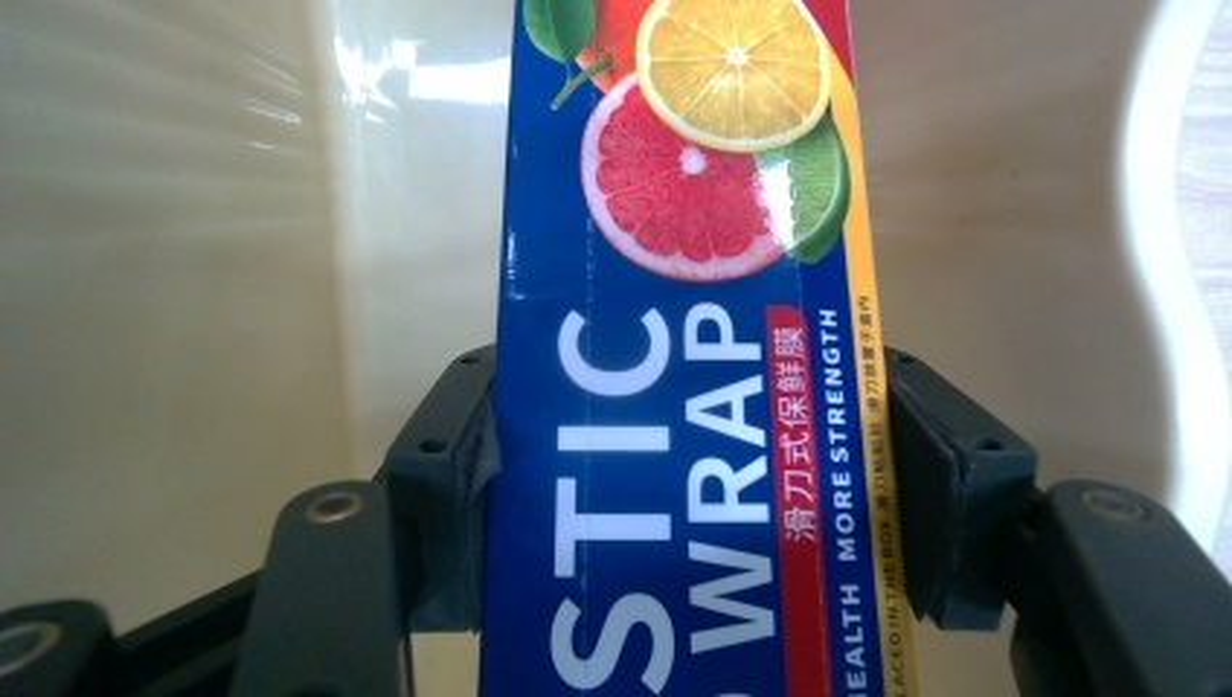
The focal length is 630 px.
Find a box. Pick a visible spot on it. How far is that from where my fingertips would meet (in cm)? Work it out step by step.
Where the fingertips would meet: at (670, 390), depth: about 11.4 cm
Box: at (684, 437), depth: about 8.2 cm
Ahead = object depth - fingertip depth = 8.2 - 11.4 = -3.2 cm
Right of the fingertips: about -0.1 cm
Down from the fingertips: about 0.4 cm
Straight-line distance = sqrt(ahead^2 + right^2 + down^2) = sqrt((-3.2)^2 + (-0.1)^2 + 0.4^2) = 3.2 cm
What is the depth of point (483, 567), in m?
0.080
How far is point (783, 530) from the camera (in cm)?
8.0
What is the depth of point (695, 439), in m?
0.082
